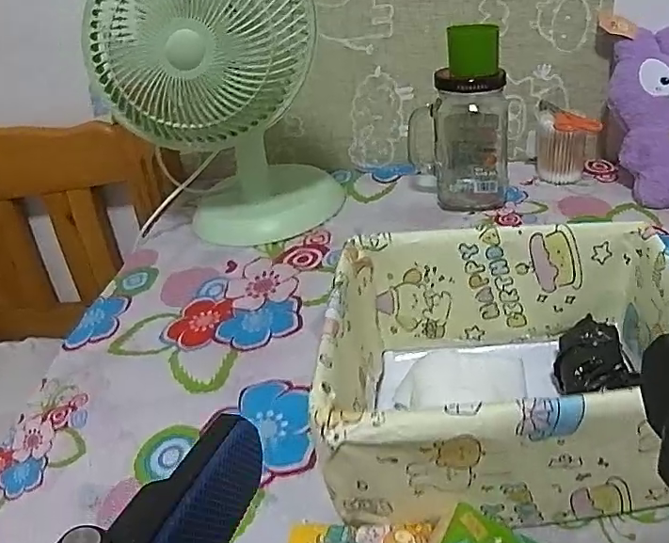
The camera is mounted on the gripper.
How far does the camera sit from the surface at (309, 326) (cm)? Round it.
46

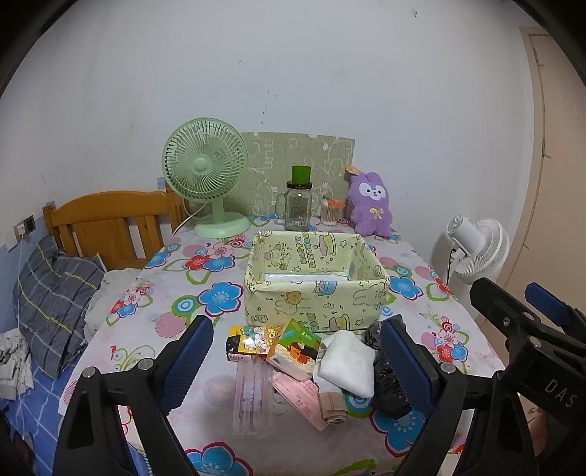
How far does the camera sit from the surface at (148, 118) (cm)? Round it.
55

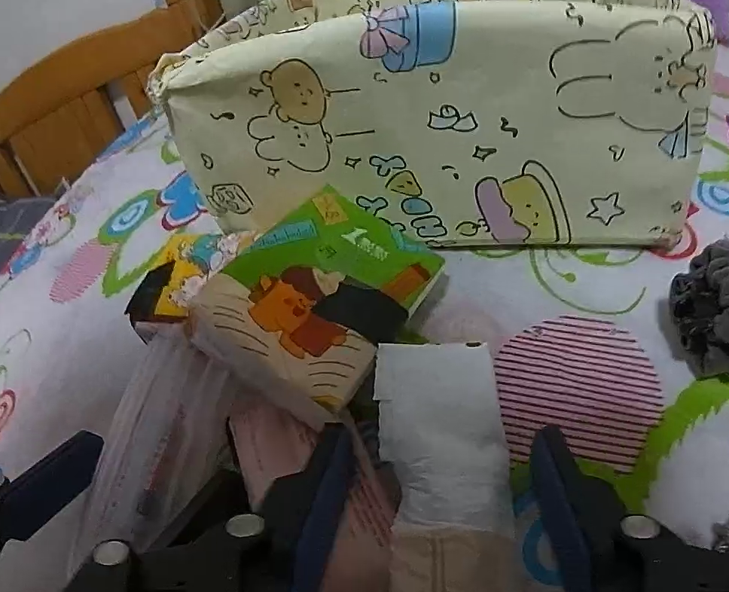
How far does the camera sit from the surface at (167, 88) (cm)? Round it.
14

